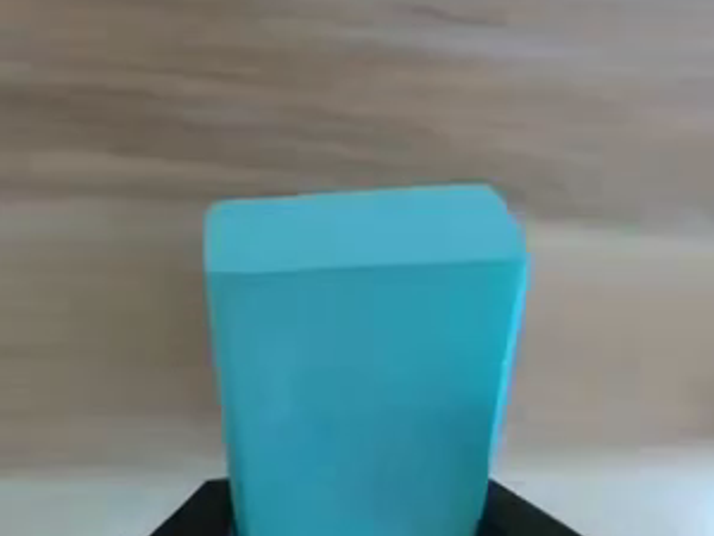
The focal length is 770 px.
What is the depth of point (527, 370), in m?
0.129
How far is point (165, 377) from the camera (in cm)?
11.8
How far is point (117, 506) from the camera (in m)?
0.129
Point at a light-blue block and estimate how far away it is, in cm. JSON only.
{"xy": [362, 279], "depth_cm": 6.7}
